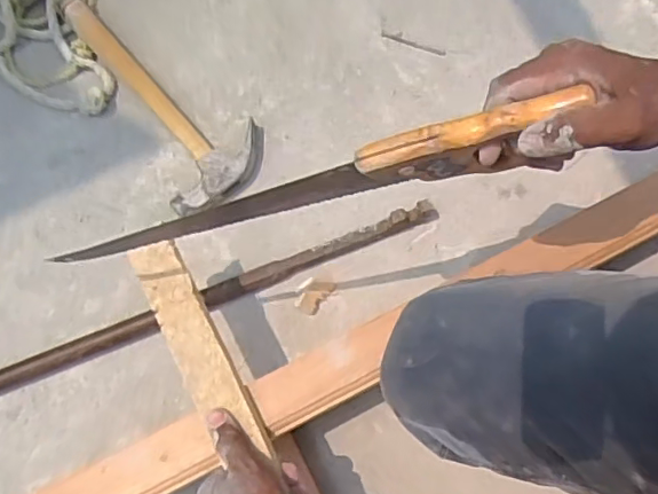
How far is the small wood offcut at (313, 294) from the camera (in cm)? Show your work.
Opposite edges: (331, 280), (302, 313)
Physical span ≈ 4.7 cm
Span in pixels = √((331 - 302)² + (313 - 280)²) = 44 px
Focal length ≈ 640 px
Distance from the camera = focal length × physical span / span in pixels = 640 × 4.7 / 44 = 68.4 cm
